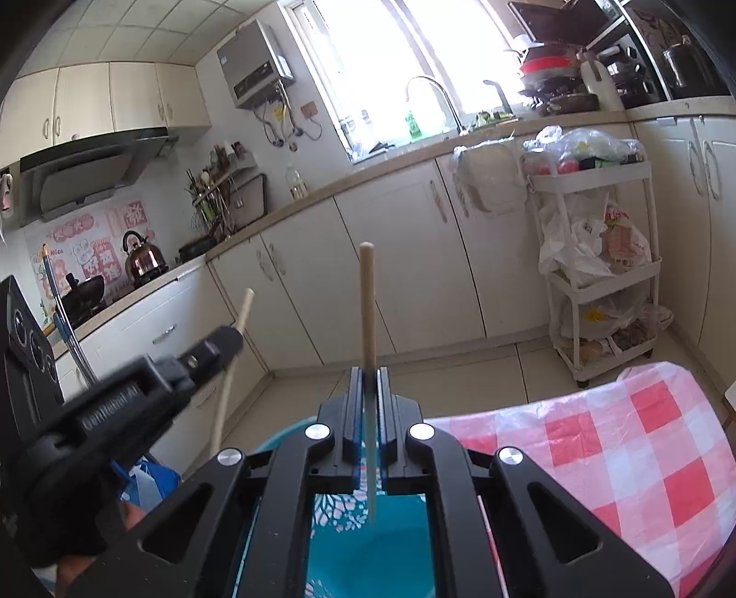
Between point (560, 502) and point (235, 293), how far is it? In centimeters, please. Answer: 140.1 centimeters.
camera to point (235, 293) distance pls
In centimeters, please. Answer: 125.7 centimeters.
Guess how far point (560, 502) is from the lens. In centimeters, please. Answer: 4.7 centimeters.
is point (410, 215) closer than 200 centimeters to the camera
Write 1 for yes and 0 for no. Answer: 1
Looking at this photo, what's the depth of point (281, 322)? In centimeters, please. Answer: 125.5 centimeters.
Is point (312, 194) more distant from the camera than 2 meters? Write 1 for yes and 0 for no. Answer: 0
